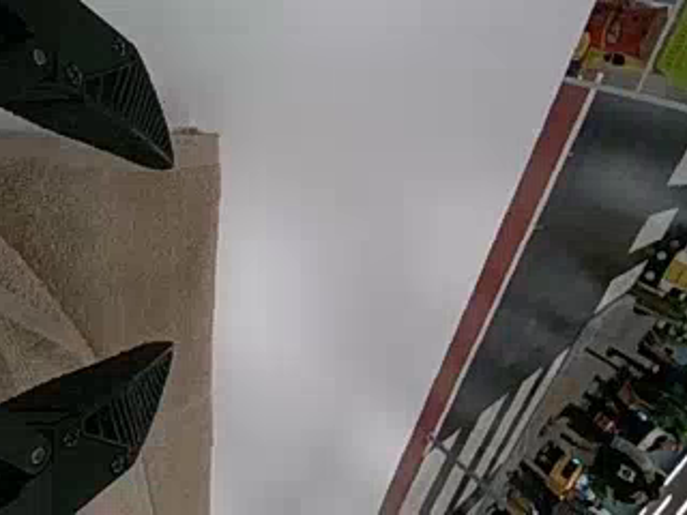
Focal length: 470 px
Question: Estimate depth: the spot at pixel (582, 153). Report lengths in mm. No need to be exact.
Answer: 3060

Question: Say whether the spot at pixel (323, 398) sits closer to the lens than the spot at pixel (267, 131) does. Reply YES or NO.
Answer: NO.

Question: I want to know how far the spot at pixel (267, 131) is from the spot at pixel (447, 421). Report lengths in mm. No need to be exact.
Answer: 3942

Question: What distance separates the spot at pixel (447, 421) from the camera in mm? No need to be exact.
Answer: 3839

